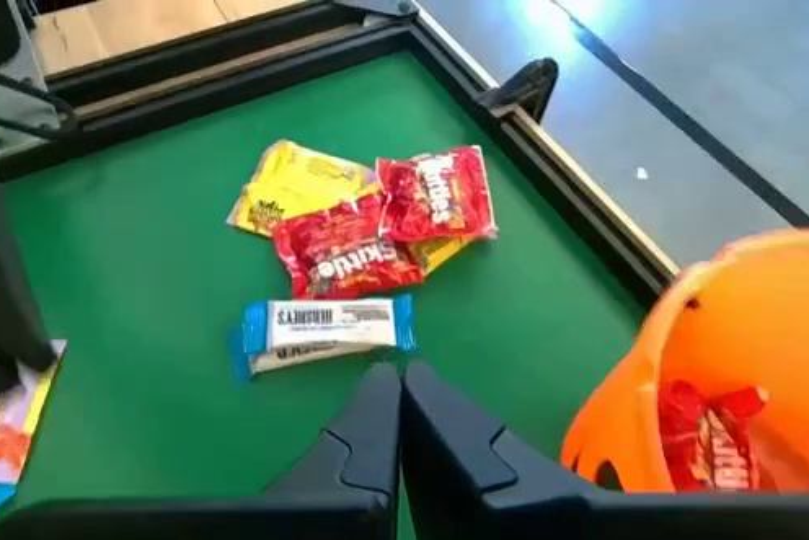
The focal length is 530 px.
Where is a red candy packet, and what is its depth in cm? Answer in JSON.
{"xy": [436, 185], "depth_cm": 33.9}
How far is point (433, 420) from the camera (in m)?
0.077
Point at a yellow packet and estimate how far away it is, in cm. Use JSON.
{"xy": [302, 181], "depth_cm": 36.2}
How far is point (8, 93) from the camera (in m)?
0.367
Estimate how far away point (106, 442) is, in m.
0.278
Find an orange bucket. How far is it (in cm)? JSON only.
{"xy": [755, 323], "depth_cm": 22.9}
